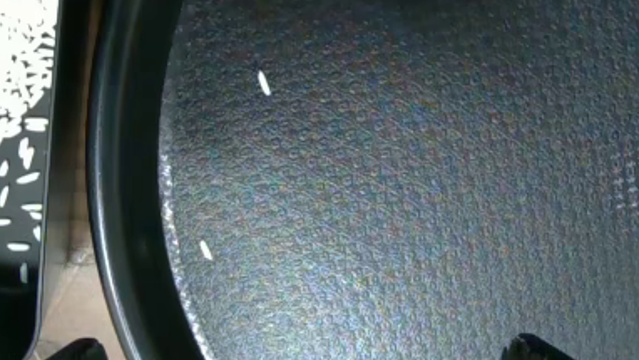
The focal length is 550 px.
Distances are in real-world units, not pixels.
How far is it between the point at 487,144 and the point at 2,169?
0.15 m

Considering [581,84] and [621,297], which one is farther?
[621,297]

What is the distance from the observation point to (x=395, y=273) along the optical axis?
189 millimetres

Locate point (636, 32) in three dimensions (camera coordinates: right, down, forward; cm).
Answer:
(10.0, -4.6, 17.2)

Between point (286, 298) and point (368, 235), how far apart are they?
36 millimetres

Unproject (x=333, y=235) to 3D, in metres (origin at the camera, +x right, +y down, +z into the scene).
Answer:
(0.005, 0.018, 0.182)

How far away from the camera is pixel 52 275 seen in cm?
15.8

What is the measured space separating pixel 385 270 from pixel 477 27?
0.09m

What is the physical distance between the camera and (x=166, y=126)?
16.7 cm

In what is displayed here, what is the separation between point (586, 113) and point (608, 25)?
1.09 inches

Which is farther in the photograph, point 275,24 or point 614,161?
point 614,161

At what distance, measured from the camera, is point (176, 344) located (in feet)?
0.59

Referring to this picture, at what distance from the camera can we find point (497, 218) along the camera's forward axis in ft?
0.61

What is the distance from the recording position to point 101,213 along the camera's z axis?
6.11 inches

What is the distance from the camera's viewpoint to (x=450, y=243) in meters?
0.19

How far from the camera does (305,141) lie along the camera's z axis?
0.17m

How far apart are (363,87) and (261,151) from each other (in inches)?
1.48

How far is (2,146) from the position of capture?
0.17m

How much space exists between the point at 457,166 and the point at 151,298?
0.352 ft

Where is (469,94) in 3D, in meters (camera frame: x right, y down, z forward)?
(0.047, -0.027, 0.173)
